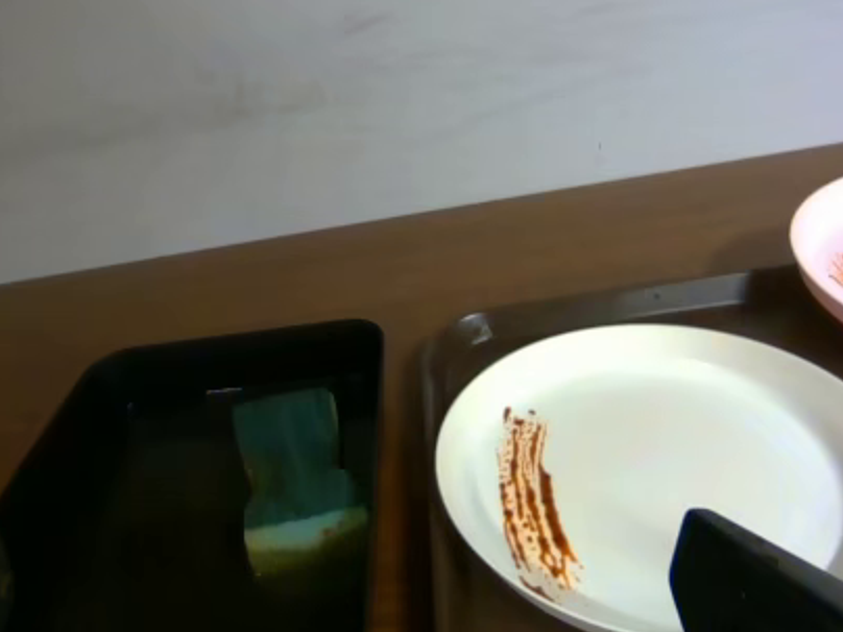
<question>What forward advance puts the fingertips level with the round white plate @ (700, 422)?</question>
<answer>19.7 centimetres</answer>
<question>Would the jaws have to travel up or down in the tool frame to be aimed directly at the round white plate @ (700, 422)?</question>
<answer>Down</answer>
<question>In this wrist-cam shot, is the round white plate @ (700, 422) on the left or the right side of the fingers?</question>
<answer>Right</answer>
